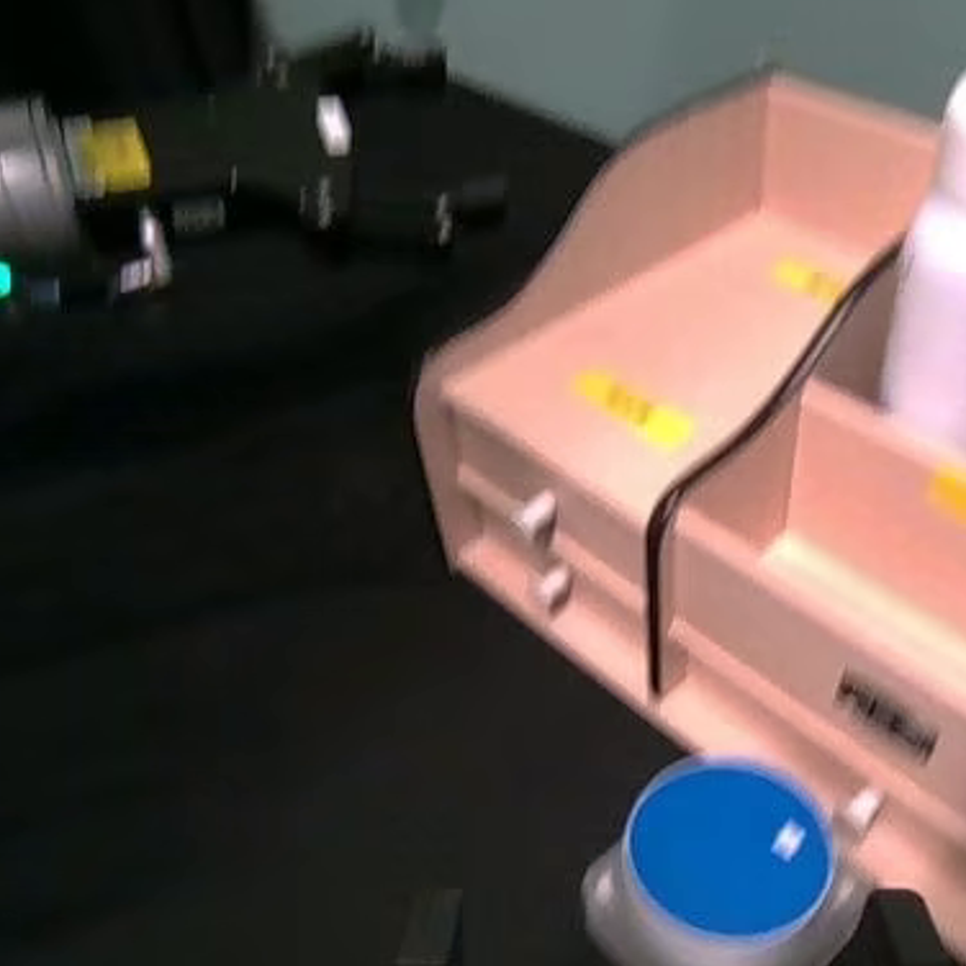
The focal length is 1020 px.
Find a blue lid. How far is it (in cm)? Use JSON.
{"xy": [725, 838], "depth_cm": 25.9}
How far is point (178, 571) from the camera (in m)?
0.41
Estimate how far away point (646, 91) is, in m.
0.64
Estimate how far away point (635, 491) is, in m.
0.31
